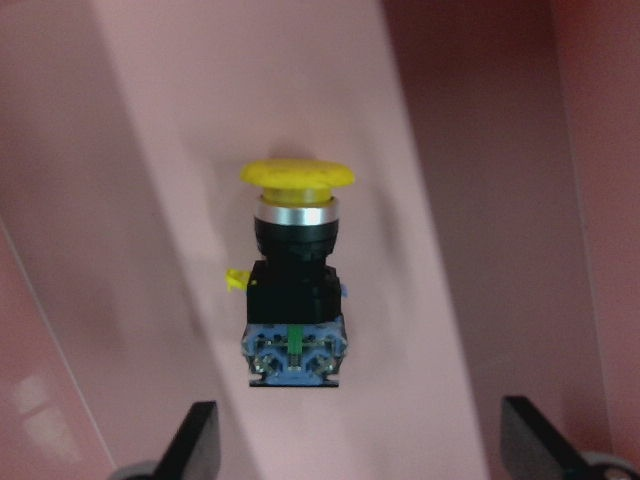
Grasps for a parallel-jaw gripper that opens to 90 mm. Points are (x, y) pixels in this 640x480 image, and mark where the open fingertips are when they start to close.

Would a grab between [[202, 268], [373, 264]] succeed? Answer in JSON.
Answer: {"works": true}

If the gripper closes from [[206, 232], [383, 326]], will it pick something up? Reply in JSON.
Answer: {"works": true}

